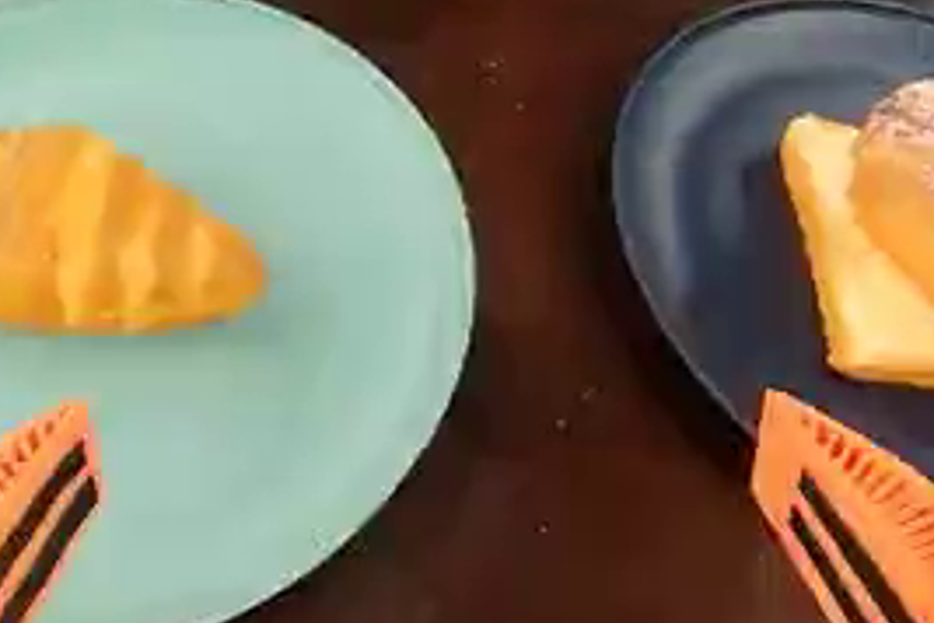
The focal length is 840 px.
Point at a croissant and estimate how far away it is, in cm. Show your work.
Position in the image: (43, 232)
Endpoints: (40, 127), (40, 330)
Span in the image = 330 - 127 = 203 px
Physical span ≈ 6.5 cm
Depth = focal length × physical span / span in the image = 840 × 6.5 / 203 = 26.9 cm
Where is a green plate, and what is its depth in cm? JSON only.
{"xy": [222, 526], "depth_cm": 24.6}
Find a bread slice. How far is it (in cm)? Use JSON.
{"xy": [848, 302], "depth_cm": 29.9}
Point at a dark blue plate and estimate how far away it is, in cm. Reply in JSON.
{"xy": [697, 246], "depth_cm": 32.1}
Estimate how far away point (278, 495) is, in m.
0.252
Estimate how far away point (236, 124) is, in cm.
32.7
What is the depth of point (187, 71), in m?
0.335
